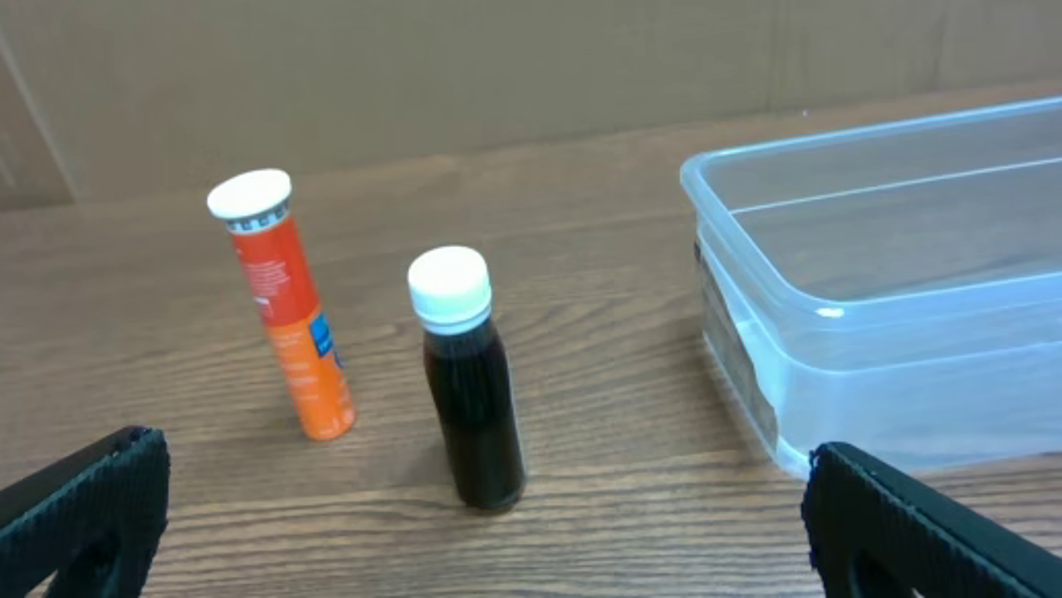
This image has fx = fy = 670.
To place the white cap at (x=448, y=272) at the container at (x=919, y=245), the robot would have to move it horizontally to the right in the image.
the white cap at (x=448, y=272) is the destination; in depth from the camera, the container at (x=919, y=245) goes closer
